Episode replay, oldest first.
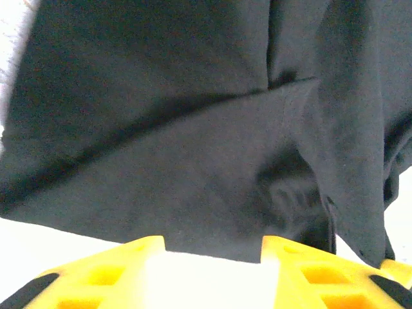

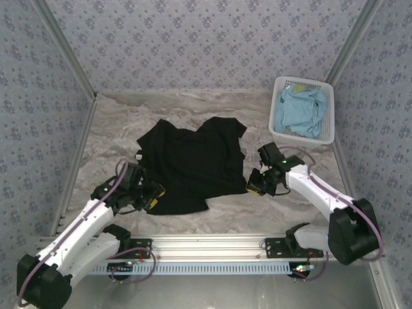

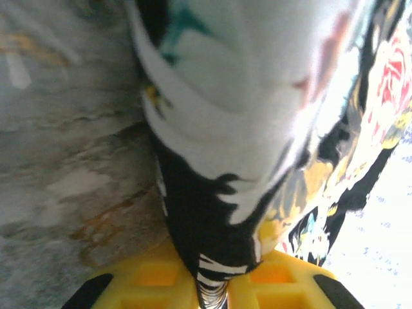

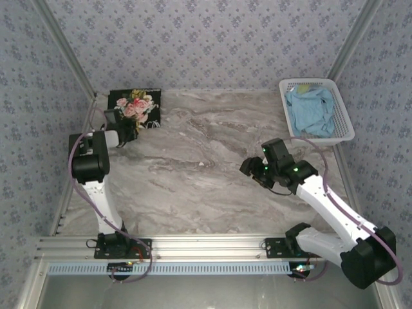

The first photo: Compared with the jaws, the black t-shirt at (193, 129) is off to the left.
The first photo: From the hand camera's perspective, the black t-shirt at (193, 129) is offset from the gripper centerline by 2.0 cm up.
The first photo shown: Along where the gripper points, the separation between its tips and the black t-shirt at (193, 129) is 7.6 cm.
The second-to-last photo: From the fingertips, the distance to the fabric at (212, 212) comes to 5.3 cm.
